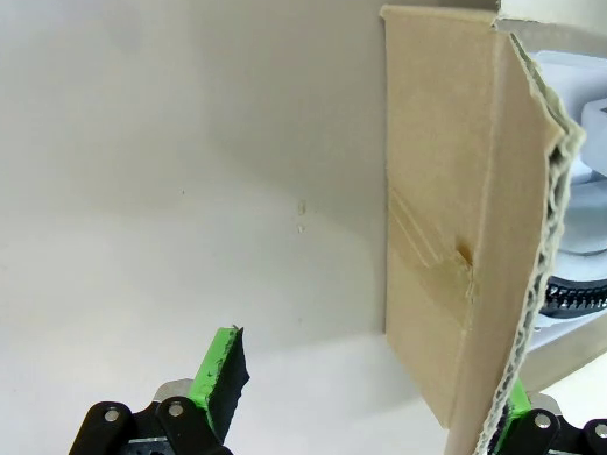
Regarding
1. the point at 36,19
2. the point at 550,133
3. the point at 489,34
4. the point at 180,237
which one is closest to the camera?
the point at 550,133

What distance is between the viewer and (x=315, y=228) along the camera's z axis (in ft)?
0.896

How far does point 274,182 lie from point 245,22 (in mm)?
94

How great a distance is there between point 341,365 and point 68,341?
8.62 inches

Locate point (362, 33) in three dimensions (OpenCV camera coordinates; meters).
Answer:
(0.033, -0.111, 0.222)

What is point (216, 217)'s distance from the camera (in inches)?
9.85

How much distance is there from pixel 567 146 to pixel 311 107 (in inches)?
6.45

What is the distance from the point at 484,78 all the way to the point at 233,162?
146 mm

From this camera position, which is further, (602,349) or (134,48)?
(602,349)

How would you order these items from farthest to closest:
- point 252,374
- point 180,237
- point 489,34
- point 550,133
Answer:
point 252,374 → point 180,237 → point 489,34 → point 550,133

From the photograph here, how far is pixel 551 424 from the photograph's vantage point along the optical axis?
87 millimetres

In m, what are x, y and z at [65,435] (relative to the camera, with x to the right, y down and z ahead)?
(-0.211, 0.180, 0.299)

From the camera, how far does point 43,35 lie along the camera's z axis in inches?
6.84

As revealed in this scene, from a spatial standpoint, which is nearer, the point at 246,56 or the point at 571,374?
the point at 246,56

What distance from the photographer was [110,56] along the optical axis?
191 mm

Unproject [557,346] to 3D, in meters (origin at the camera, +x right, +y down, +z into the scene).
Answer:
(0.198, 0.092, 0.280)

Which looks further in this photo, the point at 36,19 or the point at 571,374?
the point at 571,374

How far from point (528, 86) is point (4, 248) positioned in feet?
0.914

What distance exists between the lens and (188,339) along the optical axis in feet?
0.941

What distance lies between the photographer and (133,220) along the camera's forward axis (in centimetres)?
23.6

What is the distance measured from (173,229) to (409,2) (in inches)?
7.66

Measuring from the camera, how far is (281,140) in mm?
240

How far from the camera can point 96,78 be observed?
194 mm
